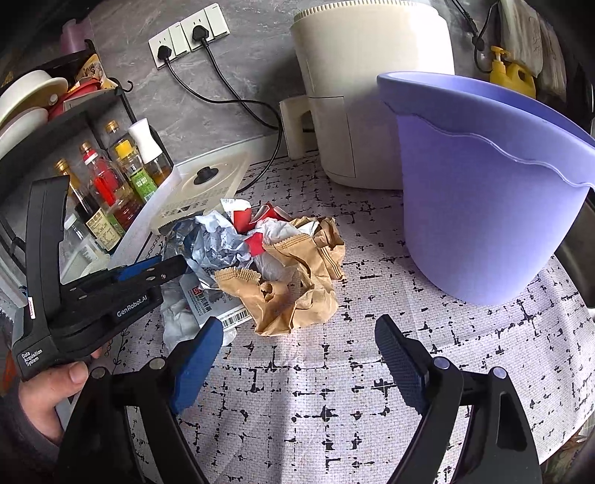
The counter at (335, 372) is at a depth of 6.2 inches.
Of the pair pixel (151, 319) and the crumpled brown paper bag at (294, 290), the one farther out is pixel (151, 319).
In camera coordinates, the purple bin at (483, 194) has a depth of 3.2 inches.
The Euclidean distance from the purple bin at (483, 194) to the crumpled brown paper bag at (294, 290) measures 5.9 inches.
